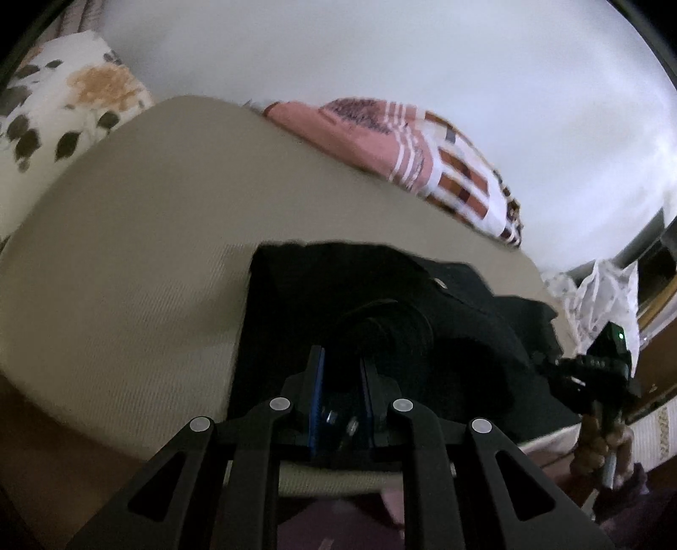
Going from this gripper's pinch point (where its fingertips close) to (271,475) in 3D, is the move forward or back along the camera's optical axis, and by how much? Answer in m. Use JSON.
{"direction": "back", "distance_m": 0.077}

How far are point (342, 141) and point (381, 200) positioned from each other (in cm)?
13.0

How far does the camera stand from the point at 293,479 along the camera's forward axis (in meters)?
0.158

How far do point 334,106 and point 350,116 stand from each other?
80 millimetres

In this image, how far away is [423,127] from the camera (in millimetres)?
506

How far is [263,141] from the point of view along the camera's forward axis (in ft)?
1.248

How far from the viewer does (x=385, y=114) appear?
514 mm

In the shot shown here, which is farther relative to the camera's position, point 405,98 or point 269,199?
point 405,98

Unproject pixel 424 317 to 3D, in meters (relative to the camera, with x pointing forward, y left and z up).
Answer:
(0.150, -0.051, -0.019)

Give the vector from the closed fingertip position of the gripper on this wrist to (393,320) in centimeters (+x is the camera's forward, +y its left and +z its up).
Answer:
(1.4, -3.1, 1.6)

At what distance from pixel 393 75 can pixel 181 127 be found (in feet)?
1.533

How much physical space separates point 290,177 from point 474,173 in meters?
0.418

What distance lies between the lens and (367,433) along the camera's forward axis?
0.073 m

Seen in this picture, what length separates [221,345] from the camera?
0.635 feet

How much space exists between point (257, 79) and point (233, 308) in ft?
1.899

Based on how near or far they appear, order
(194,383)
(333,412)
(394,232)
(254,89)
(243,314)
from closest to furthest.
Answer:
(333,412), (194,383), (243,314), (394,232), (254,89)

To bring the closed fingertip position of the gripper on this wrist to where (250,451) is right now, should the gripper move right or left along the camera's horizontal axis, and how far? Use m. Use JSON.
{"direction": "left", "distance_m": 0.024}

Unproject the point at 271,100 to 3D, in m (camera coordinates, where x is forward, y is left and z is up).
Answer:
(0.440, 0.146, 0.397)

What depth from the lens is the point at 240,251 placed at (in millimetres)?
249

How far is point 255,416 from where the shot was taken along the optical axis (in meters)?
0.074

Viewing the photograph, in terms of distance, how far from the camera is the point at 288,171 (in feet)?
1.183

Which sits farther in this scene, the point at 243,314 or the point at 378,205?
the point at 378,205

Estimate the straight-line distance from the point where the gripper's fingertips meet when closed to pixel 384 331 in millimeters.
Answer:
28

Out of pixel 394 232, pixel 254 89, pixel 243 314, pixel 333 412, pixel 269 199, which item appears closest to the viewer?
pixel 333 412

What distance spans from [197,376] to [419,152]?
1.625 ft

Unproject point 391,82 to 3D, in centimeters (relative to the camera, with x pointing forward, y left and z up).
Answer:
(46.2, -12.1, 47.6)

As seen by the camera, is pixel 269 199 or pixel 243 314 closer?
pixel 243 314
